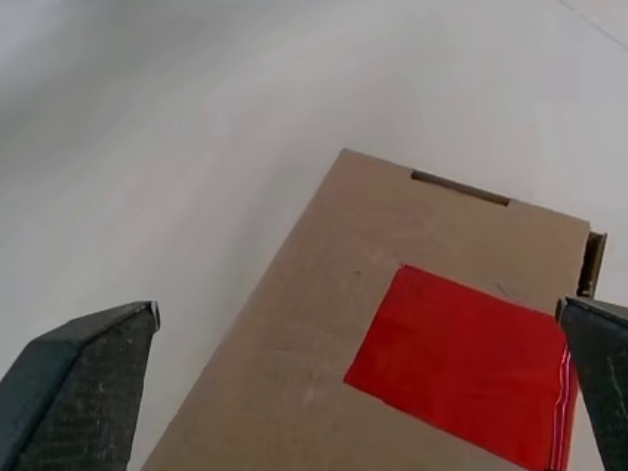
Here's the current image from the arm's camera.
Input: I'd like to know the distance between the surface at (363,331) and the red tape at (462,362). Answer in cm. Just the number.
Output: 2.5
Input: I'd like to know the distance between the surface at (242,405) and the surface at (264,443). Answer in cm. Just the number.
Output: 1.1
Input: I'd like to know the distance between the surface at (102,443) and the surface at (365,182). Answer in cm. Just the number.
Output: 12.7
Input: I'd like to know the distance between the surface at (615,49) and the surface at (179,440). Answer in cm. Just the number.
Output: 34.7
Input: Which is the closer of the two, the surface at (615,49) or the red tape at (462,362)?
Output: red tape at (462,362)
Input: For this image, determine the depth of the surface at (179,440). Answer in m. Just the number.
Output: 0.128
